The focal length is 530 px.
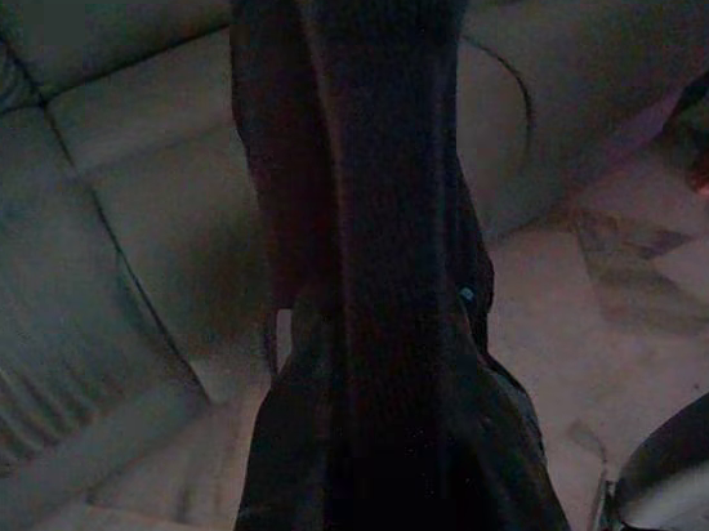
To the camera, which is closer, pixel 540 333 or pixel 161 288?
pixel 161 288

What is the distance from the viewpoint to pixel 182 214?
51.9cm

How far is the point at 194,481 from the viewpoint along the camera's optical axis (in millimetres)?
765

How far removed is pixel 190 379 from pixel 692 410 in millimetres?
487

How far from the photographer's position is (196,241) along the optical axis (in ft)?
1.675

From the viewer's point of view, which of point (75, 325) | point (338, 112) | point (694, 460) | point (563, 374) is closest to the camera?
point (338, 112)

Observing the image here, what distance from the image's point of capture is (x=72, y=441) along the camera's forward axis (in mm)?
539

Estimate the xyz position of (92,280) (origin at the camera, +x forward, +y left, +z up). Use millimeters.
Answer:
(475, 243, -14)

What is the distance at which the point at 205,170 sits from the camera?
551mm

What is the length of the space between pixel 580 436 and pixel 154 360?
628mm

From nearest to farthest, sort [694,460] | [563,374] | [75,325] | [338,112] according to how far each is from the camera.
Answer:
[338,112]
[694,460]
[75,325]
[563,374]

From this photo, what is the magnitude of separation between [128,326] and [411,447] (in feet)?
1.601

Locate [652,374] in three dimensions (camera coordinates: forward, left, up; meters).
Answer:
(0.850, -0.477, -0.175)

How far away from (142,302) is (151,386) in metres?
0.107

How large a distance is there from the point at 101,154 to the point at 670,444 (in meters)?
0.623

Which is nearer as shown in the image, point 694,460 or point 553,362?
point 694,460

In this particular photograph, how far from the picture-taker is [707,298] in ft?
3.037

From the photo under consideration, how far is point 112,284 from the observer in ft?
1.578

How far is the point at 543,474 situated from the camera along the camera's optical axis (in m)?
0.066

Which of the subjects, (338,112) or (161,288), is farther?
(161,288)

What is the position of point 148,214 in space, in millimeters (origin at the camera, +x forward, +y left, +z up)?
(521, 207, 51)

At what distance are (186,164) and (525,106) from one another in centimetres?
45.4

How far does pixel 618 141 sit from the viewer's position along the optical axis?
36.94 inches
